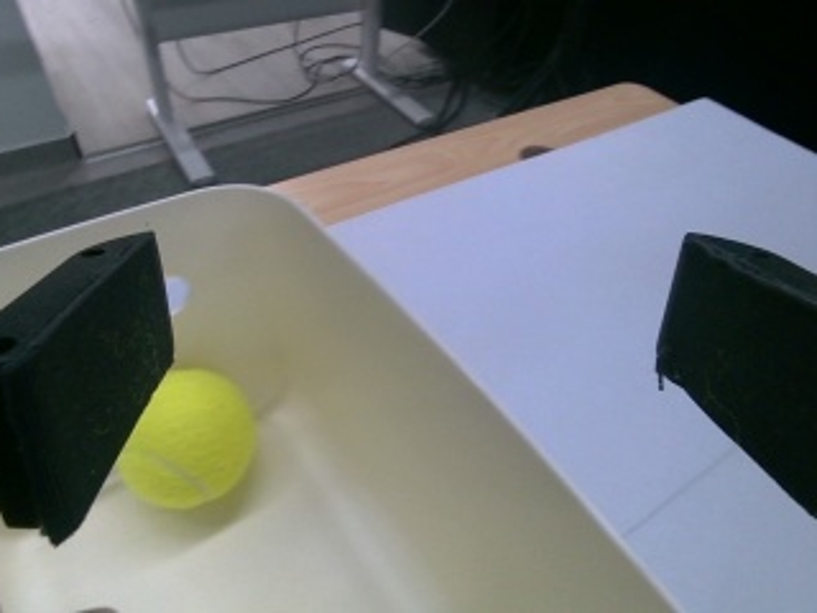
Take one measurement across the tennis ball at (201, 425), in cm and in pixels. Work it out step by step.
Physical span ≈ 6.5 cm
Opposite edges: (159, 505), (226, 381)
Span in pixels = √((226 - 159)² + (505 - 381)²) = 141 px
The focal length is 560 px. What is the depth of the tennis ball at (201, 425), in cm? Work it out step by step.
Distance = focal length · physical span / span in pixels = 560 · 6.5 / 141 = 25.8 cm
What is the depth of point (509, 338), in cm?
37.9
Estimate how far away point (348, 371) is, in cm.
25.3
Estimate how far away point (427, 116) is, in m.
1.902
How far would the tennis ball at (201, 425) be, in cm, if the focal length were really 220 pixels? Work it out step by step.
Distance = focal length · physical span / span in pixels = 220 · 6.5 / 141 = 10.1 cm
